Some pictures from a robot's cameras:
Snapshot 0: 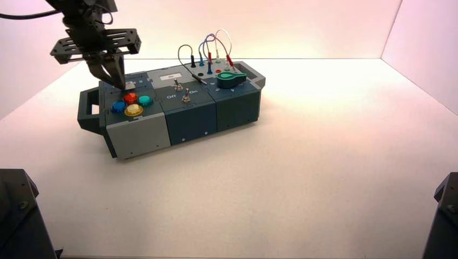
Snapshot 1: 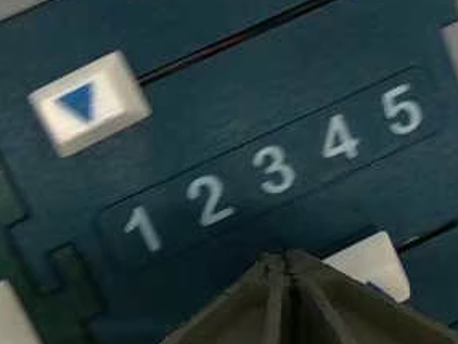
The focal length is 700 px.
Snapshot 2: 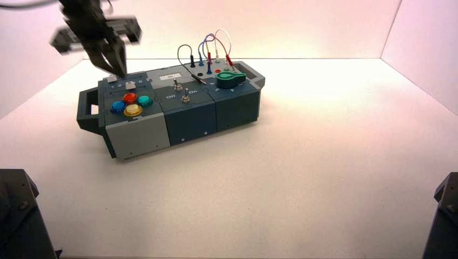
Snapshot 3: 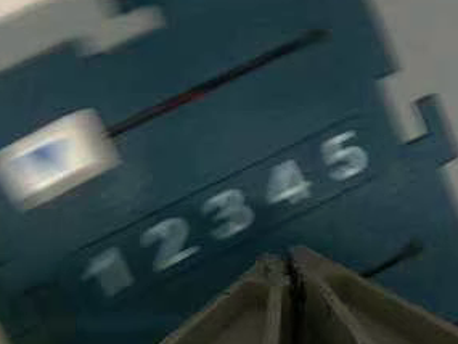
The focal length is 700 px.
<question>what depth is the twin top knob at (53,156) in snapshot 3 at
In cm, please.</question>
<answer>About 14 centimetres</answer>
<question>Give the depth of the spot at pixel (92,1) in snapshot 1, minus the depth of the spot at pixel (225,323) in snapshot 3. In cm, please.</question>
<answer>4 centimetres</answer>
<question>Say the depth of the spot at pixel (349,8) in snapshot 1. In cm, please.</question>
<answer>About 14 centimetres</answer>
